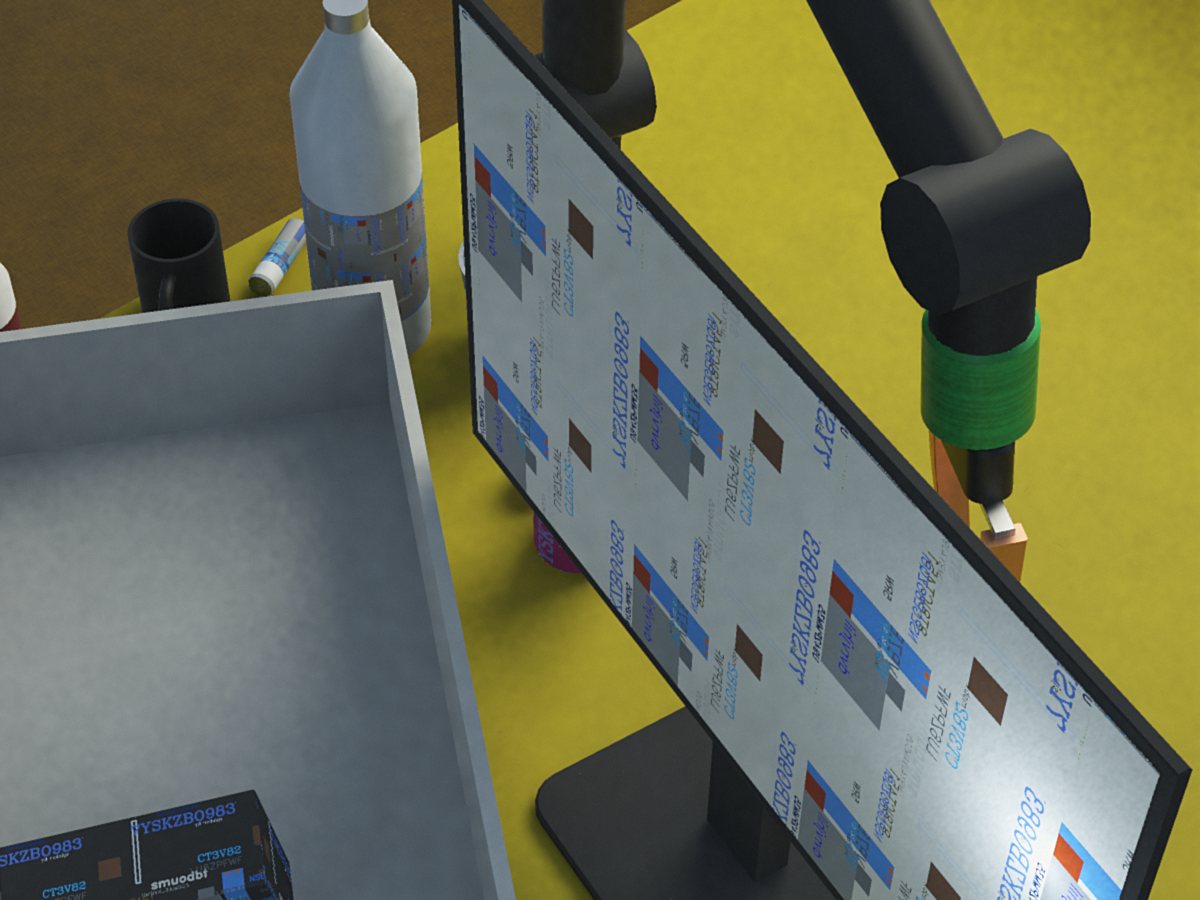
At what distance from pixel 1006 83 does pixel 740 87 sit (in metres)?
0.225

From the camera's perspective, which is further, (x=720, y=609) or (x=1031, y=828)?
(x=720, y=609)

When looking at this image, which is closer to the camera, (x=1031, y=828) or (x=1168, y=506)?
(x=1031, y=828)

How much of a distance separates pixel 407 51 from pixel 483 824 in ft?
6.518

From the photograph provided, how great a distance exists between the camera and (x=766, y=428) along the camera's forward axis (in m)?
1.234

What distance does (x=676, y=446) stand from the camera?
52.95 inches

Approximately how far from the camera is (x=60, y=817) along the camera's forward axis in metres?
1.584

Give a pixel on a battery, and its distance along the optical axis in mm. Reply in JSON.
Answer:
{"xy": [278, 258], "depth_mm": 1895}

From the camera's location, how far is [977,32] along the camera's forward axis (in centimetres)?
211.0

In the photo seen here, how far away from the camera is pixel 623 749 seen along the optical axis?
1614 millimetres

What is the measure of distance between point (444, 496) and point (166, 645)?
0.229 metres

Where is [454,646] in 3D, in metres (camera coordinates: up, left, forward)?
(-0.123, 0.091, 1.531)

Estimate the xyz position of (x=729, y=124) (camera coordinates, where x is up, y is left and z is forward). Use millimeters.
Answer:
(269, -107, 2031)

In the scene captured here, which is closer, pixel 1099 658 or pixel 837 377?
pixel 1099 658

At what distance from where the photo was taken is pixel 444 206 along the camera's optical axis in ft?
6.443

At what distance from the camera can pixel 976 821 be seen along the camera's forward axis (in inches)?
47.49

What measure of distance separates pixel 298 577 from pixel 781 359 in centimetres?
62.0

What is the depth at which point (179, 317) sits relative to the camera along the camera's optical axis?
1.715 m
